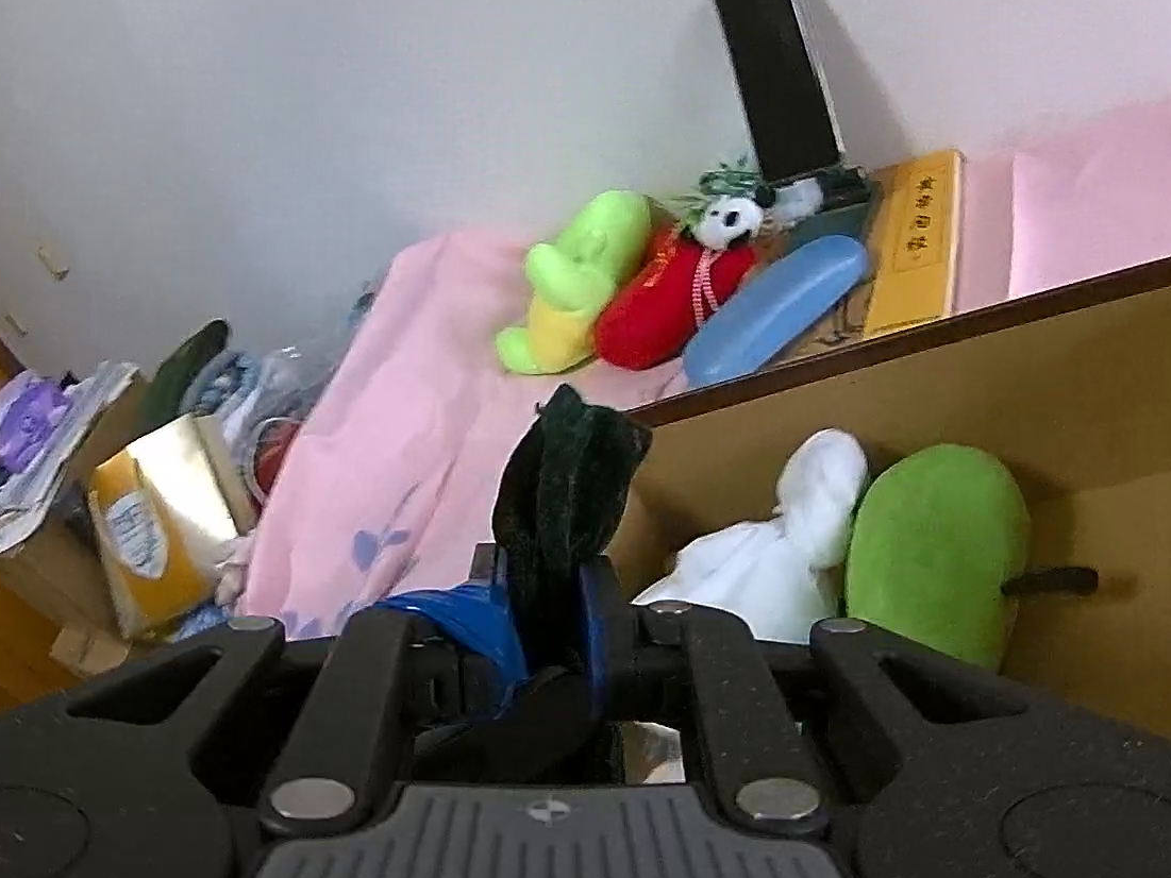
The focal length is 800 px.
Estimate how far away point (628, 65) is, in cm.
63.2
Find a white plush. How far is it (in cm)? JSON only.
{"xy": [767, 544], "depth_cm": 28.9}
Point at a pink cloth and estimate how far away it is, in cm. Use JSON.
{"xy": [396, 426], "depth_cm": 72.0}
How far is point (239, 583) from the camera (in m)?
0.677
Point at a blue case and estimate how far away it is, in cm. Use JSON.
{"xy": [772, 310], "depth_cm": 48.4}
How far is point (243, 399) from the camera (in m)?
0.881
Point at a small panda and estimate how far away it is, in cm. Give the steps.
Location: (730, 213)
Edge pixels: (693, 235), (771, 205)
Span in pixels = √((771 − 693)² + (235 − 205)²) = 84 px
Actual span ≈ 6.4 cm
Distance = focal length × actual span / span in pixels = 800 × 6.4 / 84 = 61.0 cm
